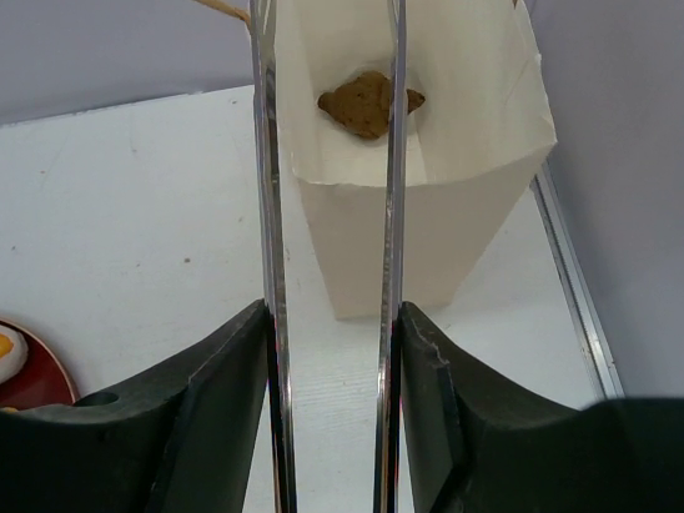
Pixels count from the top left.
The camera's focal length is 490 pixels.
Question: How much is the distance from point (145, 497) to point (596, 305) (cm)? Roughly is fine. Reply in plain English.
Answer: The segment joining point (145, 497) and point (596, 305) has a length of 54 cm.

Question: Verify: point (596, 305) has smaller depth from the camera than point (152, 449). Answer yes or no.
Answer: No.

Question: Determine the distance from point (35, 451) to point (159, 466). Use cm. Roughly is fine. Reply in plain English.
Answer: The segment joining point (35, 451) and point (159, 466) has a length of 2 cm.

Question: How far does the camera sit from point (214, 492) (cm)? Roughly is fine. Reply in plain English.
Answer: Point (214, 492) sits 9 cm from the camera.

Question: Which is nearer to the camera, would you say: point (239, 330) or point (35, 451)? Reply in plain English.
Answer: Checking point (239, 330) against point (35, 451), the one with less depth is point (35, 451).

